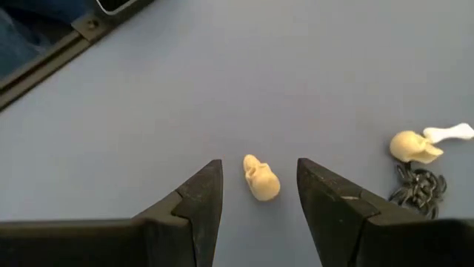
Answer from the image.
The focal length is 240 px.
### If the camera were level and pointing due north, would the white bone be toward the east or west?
East.

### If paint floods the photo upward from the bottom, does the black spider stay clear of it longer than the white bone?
No.

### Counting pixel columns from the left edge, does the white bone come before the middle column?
No.

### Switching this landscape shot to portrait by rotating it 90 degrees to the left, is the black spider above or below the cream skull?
Above.

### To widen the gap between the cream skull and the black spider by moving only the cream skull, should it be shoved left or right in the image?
Left.

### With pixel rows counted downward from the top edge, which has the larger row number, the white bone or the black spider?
The black spider.

